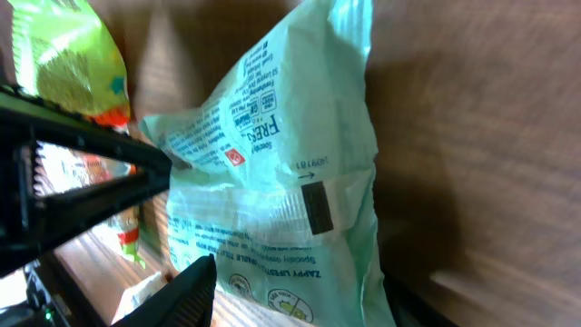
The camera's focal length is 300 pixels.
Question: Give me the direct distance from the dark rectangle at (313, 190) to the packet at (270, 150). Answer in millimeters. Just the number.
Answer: 17

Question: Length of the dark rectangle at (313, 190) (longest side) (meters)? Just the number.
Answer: 0.013

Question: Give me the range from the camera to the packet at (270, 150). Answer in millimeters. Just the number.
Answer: 83

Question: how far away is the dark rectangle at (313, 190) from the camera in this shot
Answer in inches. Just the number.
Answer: 3.0

